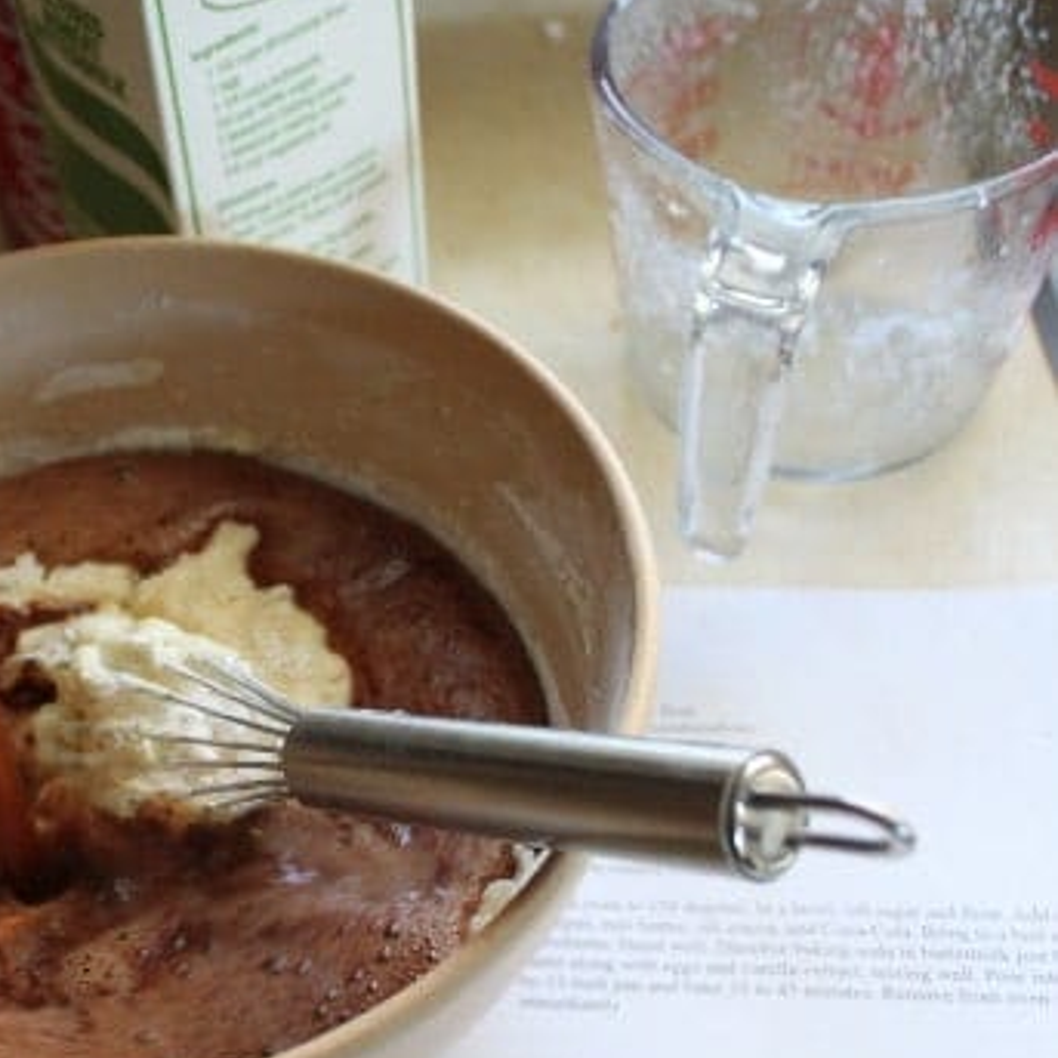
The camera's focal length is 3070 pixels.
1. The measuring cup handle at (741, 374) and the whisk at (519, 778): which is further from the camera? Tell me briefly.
It's the measuring cup handle.
